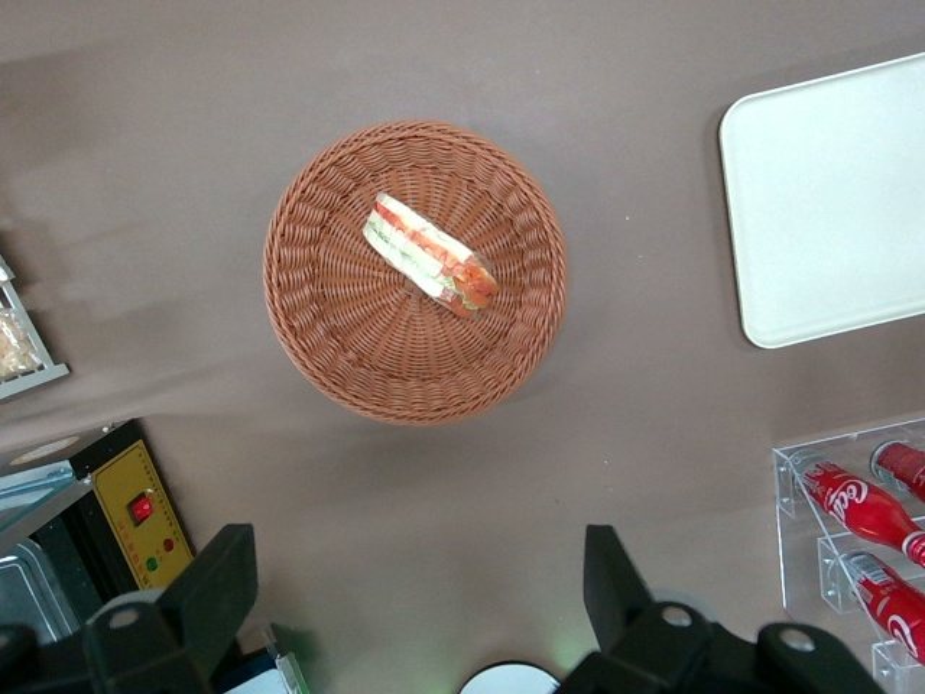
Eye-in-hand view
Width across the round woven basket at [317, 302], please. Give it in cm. 29.3cm or so.
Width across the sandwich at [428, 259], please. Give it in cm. 5.0cm or so.
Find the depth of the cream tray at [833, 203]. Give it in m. Looks like 0.588m.
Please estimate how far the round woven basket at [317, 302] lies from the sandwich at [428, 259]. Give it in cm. Around 16.5cm.
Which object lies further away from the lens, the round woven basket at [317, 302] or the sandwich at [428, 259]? The farther one is the round woven basket.
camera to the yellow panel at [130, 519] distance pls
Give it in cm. Close to 55.6cm.
